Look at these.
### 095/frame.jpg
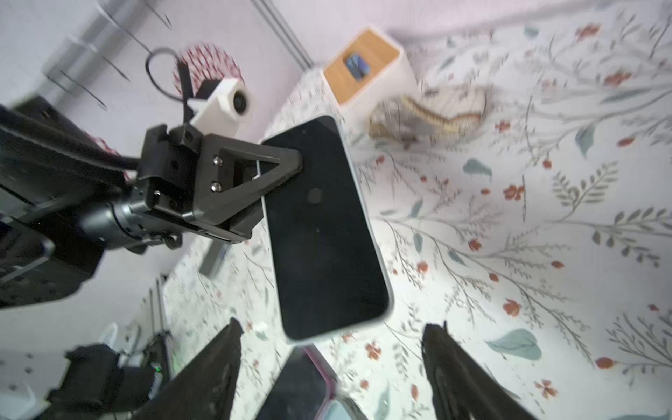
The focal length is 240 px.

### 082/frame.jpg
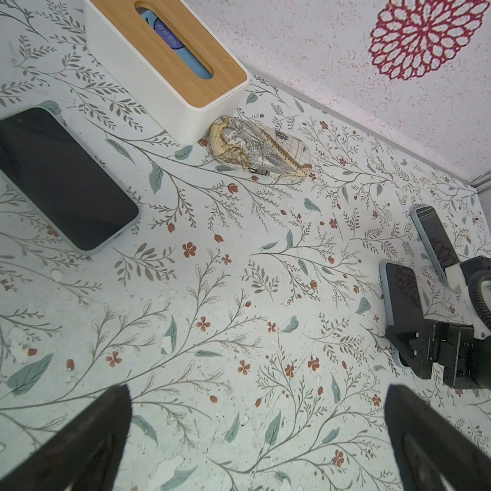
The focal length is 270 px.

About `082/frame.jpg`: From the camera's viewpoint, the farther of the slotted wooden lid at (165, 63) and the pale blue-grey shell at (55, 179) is the slotted wooden lid.
